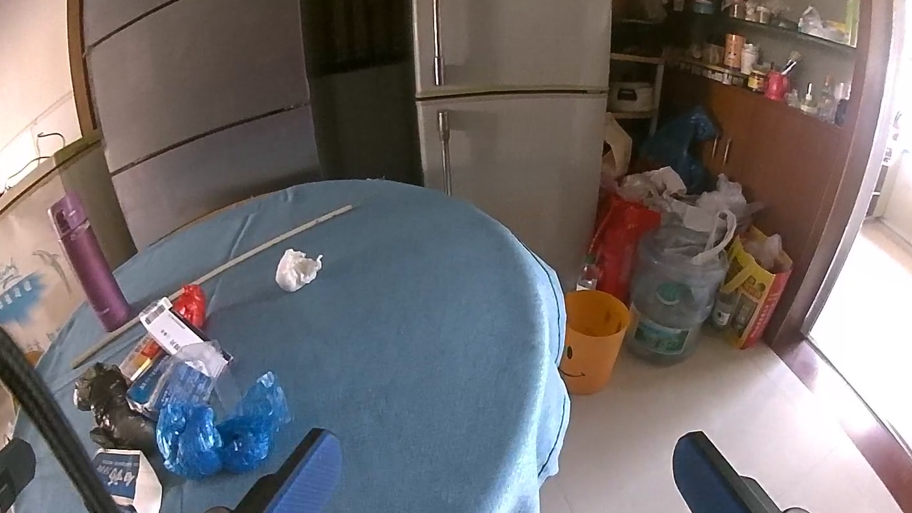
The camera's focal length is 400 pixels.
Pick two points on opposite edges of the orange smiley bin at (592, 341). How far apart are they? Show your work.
Actual size ≈ 27.5 cm
Edge pixels: (592, 393), (599, 291)
Size in pixels = sqrt((599 - 592)^2 + (393 - 291)^2) = 102 px
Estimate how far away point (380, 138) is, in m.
1.374
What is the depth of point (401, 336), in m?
0.388
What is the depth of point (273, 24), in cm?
53.9
